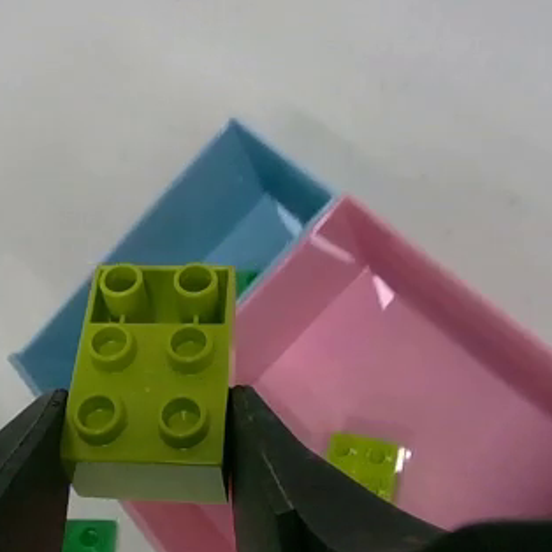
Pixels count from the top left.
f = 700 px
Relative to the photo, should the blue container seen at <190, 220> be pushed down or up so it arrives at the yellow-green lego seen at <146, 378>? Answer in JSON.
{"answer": "down"}
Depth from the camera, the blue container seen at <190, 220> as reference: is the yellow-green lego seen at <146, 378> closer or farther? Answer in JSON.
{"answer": "closer"}
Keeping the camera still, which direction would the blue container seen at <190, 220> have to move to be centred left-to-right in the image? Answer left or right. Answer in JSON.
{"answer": "right"}
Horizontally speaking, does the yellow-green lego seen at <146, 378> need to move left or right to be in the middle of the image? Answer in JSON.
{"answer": "right"}
